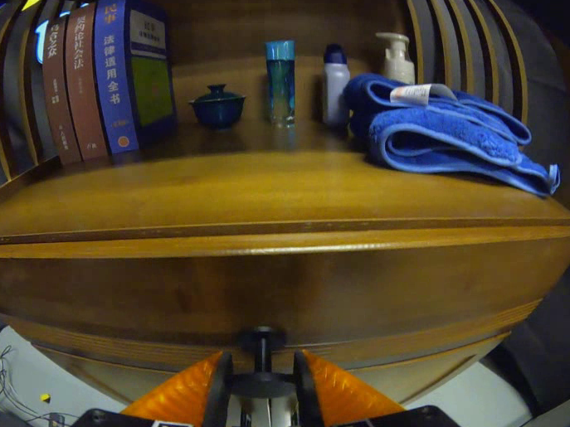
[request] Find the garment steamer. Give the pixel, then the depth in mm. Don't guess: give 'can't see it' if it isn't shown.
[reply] can't see it
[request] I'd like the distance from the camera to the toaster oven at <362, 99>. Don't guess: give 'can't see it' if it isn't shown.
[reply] can't see it
[request] Give a pixel on the countertop, and its distance along the optical axis in mm. Don't guess: give 'can't see it' if it isn't shown.
[reply] <225, 194>, 132 millimeters
